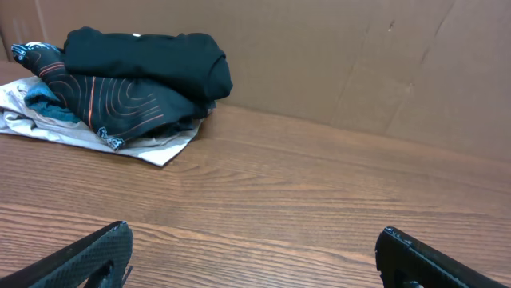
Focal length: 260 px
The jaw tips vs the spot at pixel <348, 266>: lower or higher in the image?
higher
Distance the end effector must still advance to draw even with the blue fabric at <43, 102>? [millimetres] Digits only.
267
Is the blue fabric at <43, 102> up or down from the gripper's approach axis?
down
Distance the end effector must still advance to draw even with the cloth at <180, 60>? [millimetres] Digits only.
330
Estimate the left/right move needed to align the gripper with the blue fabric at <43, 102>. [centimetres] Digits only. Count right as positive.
-29.0
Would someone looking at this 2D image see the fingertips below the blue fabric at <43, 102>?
yes
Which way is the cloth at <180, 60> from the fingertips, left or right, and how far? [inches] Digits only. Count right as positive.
-4.5
